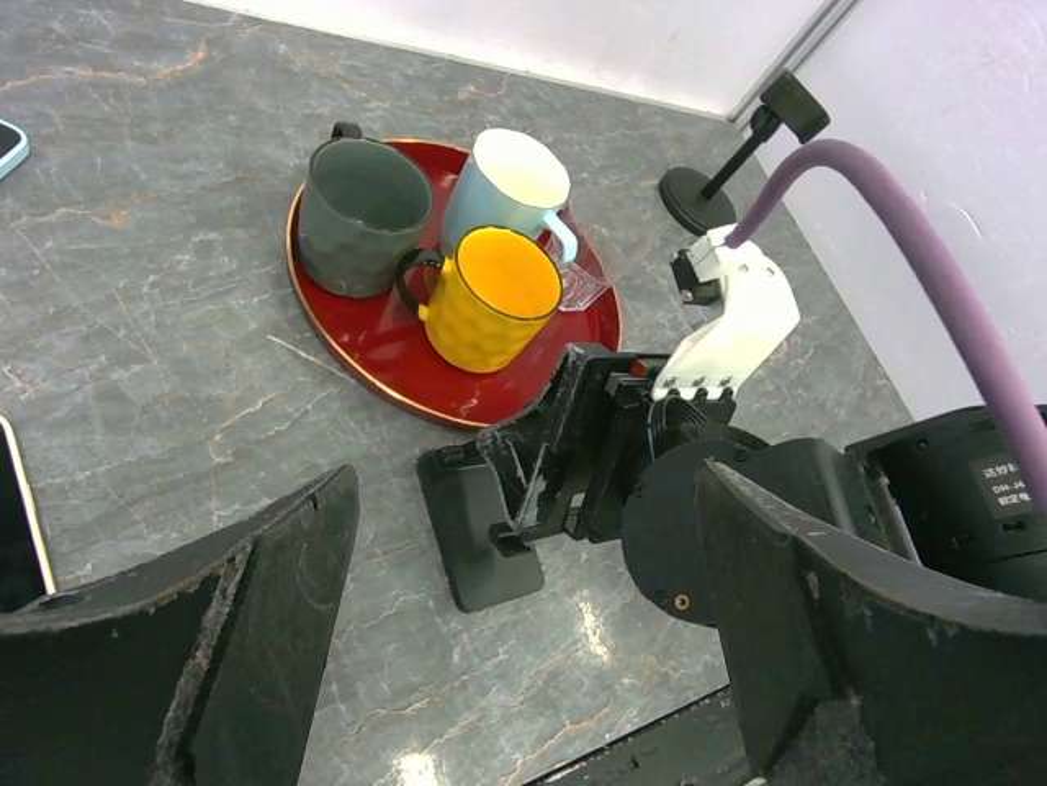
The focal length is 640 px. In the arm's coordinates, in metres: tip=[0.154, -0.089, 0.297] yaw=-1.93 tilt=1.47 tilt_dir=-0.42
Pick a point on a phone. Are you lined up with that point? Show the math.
Phone: pixel (26, 580)
Where the gripper would land if it went straight down: (307, 673)
Offset right in the picture ~ -0.147 m
Offset up in the picture ~ 0.032 m
Picture right, in the arm's axes = (cos(yaw), sin(yaw)) = (cos(-1.93), sin(-1.93)) = (-0.352, -0.936)
Picture up, in the arm's axes = (-sin(yaw), cos(yaw)) = (0.936, -0.352)
Move = offset right * picture right + offset up * picture up = -0.147 * (-0.352, -0.936) + 0.032 * (0.936, -0.352) = (0.082, 0.126) m
Target = tip + move = (0.154, -0.089) + (0.082, 0.126) = (0.236, 0.037) m
Length of the move = sqrt(0.082**2 + 0.126**2) = 0.150 m
Lined up (within 0.02 m)? 0.150 >= 0.02, so no
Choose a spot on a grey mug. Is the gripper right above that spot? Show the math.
Grey mug: pixel (354, 252)
Where the gripper would land if it went straight down: (307, 673)
Offset right in the picture ~ -0.026 m (measured in the arm's xy plane; from this camera angle, the point appears right of the landing spot)
Offset up in the picture ~ 0.266 m
Picture right, in the arm's axes = (cos(yaw), sin(yaw)) = (cos(-1.93), sin(-1.93)) = (-0.352, -0.936)
Picture up, in the arm's axes = (-sin(yaw), cos(yaw)) = (0.936, -0.352)
Move = offset right * picture right + offset up * picture up = -0.026 * (-0.352, -0.936) + 0.266 * (0.936, -0.352) = (0.258, -0.069) m
Target = tip + move = (0.154, -0.089) + (0.258, -0.069) = (0.412, -0.158) m
Length of the move = sqrt(0.258**2 + (-0.069)**2) = 0.267 m
Lined up (within 0.02 m)? 0.267 >= 0.02, so no
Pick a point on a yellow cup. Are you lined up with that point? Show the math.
Yellow cup: pixel (496, 295)
Where the gripper would land if it went straight down: (307, 673)
Offset right in the picture ~ 0.074 m
Offset up in the picture ~ 0.245 m
Picture right, in the arm's axes = (cos(yaw), sin(yaw)) = (cos(-1.93), sin(-1.93)) = (-0.352, -0.936)
Picture up, in the arm's axes = (-sin(yaw), cos(yaw)) = (0.936, -0.352)
Move = offset right * picture right + offset up * picture up = 0.074 * (-0.352, -0.936) + 0.245 * (0.936, -0.352) = (0.203, -0.156) m
Target = tip + move = (0.154, -0.089) + (0.203, -0.156) = (0.357, -0.245) m
Length of the move = sqrt(0.203**2 + (-0.156)**2) = 0.256 m
Lined up (within 0.02 m)? 0.256 >= 0.02, so no
